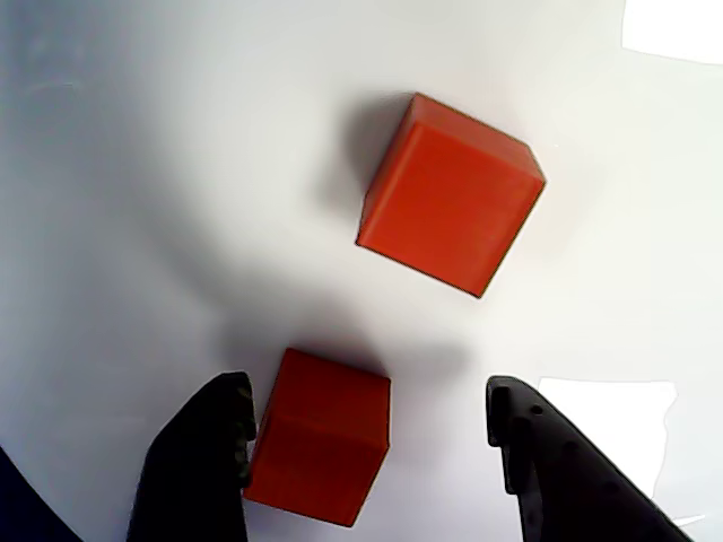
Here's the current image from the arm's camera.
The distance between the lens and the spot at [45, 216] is 10.3 cm.
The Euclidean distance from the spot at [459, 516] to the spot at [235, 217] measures 7.9 cm.
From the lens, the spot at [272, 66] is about 9.3 cm away.
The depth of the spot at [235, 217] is 10.2 cm.
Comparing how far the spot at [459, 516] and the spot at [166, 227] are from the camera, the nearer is the spot at [166, 227].
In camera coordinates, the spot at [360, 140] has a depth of 9.8 cm.
